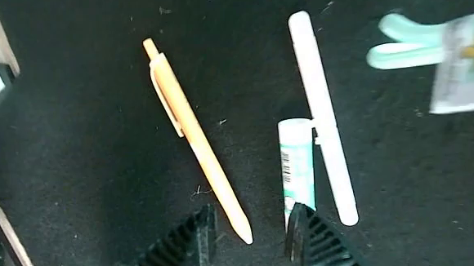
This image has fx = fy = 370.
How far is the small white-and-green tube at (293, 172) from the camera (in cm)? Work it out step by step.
Actual size ≈ 2.1 cm
Opposite edges: (282, 173), (313, 171)
Apparent size = √((313 − 282)² + (173 − 171)²) = 31 px
Distance = focal length × actual size / apparent size = 370 × 2.1 / 31 = 25.1 cm
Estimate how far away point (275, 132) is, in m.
0.247
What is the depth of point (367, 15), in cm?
23.4
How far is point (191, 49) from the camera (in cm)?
22.8
